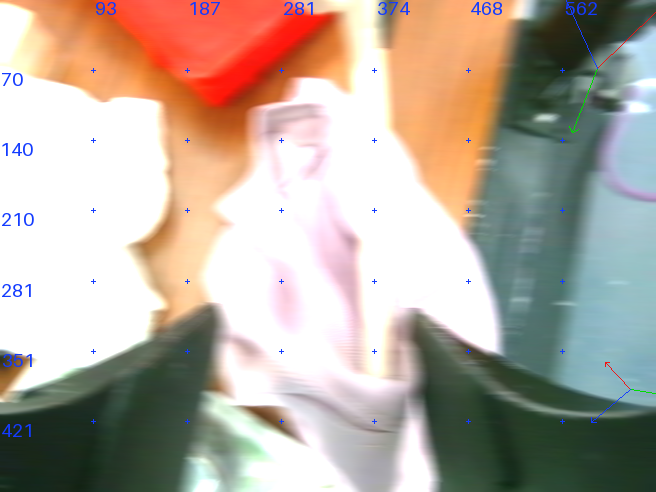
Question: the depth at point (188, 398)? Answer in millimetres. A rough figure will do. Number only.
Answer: 114

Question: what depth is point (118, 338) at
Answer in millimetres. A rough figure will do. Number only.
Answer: 287

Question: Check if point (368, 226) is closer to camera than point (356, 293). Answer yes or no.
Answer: Yes

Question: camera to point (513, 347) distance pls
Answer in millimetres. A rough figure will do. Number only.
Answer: 358

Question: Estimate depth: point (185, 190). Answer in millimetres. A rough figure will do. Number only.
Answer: 347

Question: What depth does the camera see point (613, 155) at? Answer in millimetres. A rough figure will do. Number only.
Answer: 407

